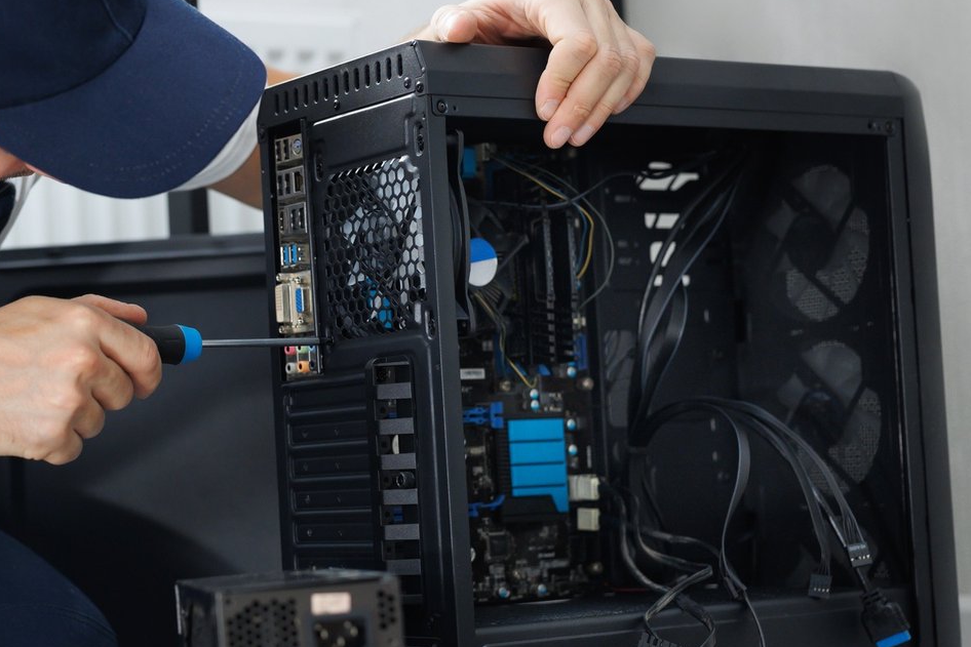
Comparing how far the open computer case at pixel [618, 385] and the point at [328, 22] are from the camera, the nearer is the open computer case at pixel [618, 385].
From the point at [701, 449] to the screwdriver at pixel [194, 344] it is 0.41 m.
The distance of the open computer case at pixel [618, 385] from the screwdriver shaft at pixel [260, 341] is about 0.29 m.
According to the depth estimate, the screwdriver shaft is 1.43 m from the camera.
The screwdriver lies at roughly 1.40 m from the camera.
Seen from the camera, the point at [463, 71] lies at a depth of 1.40 m.
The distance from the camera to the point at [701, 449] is 1.61 m.
